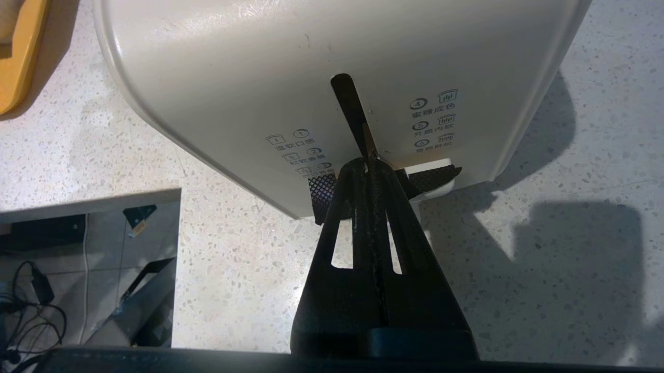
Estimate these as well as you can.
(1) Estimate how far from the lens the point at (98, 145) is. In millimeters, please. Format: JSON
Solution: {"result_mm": 305}
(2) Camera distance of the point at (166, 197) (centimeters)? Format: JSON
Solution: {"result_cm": 28.7}
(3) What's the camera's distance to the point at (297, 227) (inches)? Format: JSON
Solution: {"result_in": 9.3}
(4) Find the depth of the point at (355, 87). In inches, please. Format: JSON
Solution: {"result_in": 3.5}
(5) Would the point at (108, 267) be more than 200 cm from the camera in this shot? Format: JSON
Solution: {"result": false}
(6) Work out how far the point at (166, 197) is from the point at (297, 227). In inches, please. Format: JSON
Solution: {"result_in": 5.1}
